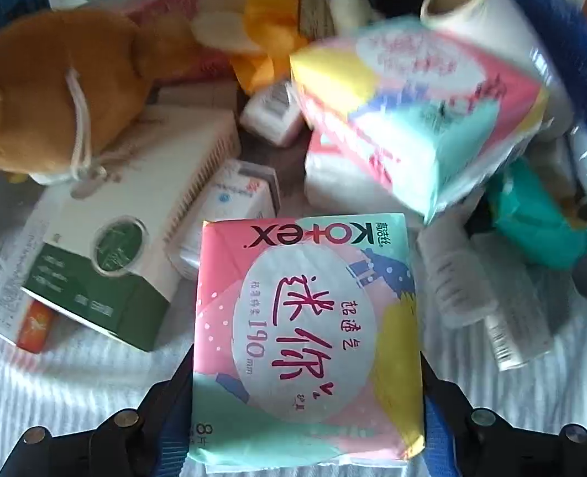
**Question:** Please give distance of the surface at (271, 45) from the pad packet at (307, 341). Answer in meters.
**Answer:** About 0.13 m

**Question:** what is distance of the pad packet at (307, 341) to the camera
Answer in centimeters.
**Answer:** About 9 cm

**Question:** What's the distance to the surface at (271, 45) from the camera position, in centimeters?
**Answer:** About 14 cm

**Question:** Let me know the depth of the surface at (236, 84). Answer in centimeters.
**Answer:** About 20 cm

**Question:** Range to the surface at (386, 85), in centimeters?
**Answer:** About 10 cm

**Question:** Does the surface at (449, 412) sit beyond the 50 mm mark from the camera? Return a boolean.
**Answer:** True

